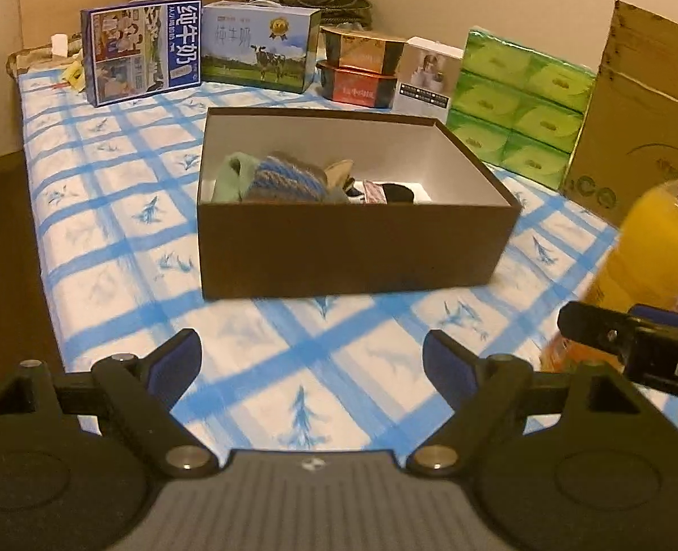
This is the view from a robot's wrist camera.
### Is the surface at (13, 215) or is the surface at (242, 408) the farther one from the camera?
the surface at (13, 215)

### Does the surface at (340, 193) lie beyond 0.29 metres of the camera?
yes

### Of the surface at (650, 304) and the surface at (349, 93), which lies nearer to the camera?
the surface at (650, 304)

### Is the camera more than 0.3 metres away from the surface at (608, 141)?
yes

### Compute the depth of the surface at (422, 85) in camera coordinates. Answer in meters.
approx. 0.809 metres

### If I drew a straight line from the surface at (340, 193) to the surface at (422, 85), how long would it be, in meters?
approx. 0.446 metres

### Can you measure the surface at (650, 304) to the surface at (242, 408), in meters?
approx. 0.358 metres

